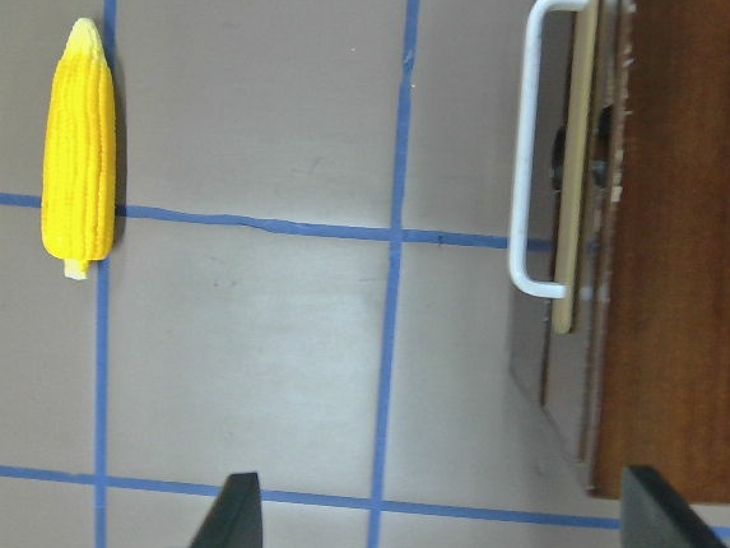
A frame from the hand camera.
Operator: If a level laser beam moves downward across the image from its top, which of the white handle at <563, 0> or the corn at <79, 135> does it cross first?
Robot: the white handle
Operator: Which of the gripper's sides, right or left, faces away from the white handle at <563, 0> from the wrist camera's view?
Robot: left
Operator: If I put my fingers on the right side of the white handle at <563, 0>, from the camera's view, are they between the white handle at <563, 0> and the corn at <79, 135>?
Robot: no
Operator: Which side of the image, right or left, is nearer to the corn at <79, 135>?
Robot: left
